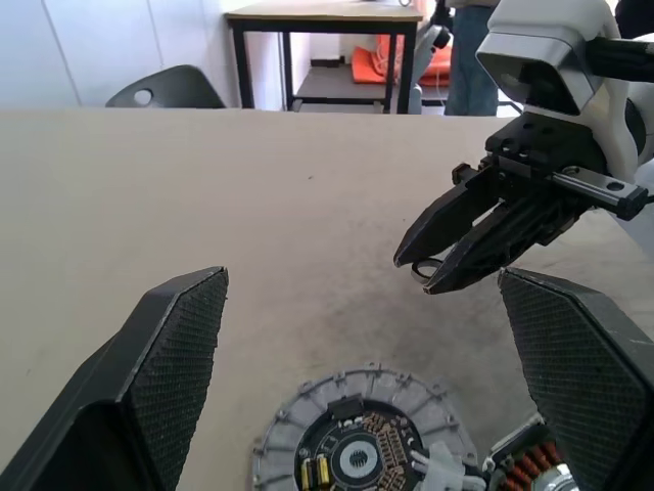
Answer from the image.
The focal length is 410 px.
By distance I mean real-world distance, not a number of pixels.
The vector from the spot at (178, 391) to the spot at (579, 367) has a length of 0.073 meters.
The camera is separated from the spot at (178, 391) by 0.073 meters.
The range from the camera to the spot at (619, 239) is 0.314 meters.
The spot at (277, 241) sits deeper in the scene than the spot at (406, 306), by 0.059 meters.
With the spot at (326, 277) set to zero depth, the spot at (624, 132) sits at -0.101 meters.
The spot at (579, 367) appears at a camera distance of 0.071 meters.
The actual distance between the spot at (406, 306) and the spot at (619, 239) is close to 0.196 meters.
